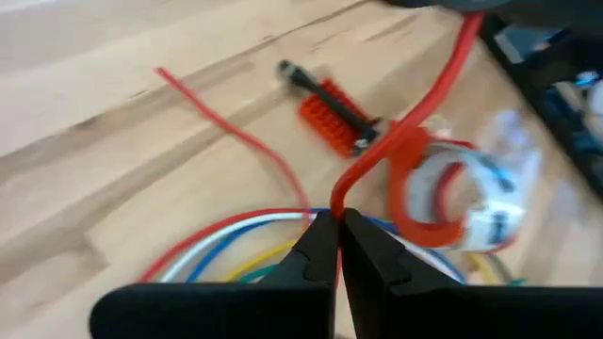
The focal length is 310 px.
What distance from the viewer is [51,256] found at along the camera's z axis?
0.173 meters

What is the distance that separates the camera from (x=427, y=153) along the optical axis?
26.1cm

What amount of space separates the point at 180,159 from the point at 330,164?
0.124 metres

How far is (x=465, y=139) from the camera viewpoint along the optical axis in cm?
36.3

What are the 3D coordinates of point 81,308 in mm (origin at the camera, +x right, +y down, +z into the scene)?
(-127, 77, 171)

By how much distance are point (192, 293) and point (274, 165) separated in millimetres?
215

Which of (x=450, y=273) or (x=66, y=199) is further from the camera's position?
(x=450, y=273)

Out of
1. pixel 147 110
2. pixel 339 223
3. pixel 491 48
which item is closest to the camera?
pixel 339 223

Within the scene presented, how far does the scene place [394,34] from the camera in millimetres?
366

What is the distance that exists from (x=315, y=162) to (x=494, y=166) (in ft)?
0.451

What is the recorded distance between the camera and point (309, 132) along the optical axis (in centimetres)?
27.2

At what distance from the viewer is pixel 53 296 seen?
0.551 ft

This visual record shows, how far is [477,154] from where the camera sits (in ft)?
0.748

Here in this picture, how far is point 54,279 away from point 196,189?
93 millimetres

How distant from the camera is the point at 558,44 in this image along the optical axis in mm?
402

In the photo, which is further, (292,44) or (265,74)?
(292,44)

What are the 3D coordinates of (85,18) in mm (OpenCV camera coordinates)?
(-160, -113, 220)
